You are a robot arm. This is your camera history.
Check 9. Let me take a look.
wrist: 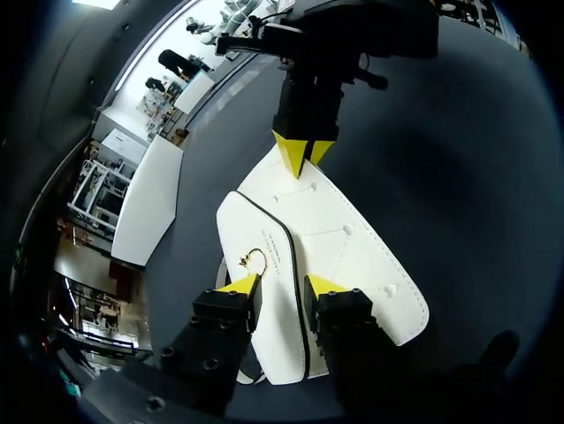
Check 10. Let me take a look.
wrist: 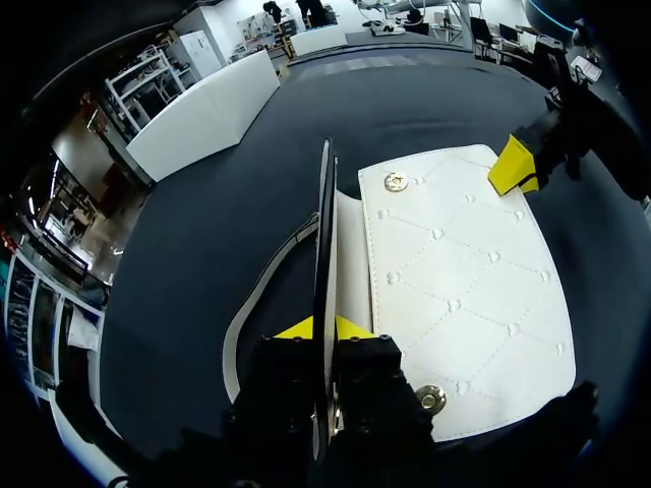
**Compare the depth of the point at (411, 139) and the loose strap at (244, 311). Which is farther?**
point at (411, 139)

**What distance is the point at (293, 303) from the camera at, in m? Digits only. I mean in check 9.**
0.123

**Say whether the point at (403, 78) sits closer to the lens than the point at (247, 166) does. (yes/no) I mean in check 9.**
yes

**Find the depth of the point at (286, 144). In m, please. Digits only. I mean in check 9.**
0.143

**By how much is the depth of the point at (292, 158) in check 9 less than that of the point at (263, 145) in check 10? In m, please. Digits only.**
0.186

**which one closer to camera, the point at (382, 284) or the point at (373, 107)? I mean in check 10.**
point at (382, 284)

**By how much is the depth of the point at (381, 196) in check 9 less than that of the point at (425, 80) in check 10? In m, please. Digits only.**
0.199

